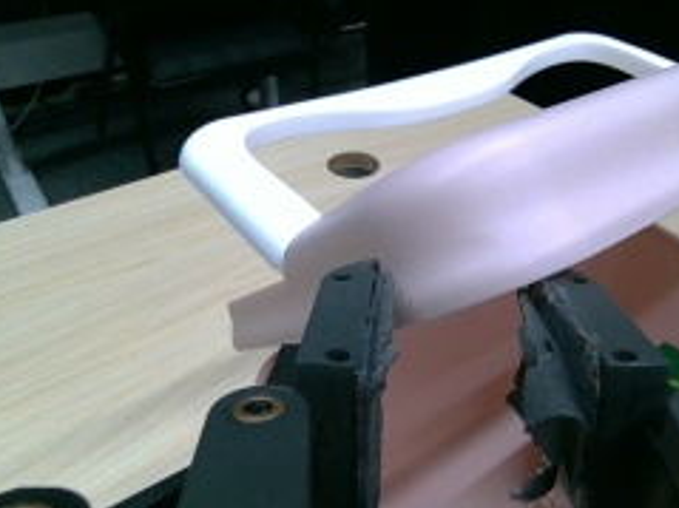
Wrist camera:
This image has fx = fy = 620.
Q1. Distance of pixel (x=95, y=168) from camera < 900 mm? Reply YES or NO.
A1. NO.

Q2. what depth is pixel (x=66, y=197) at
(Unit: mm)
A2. 1647 mm.

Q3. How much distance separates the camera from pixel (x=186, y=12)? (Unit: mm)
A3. 1348 mm.

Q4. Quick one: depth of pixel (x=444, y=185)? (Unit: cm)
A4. 9.4 cm.

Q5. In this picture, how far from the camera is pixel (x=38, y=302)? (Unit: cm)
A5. 44.6 cm.

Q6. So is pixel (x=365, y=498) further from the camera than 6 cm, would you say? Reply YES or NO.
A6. YES.

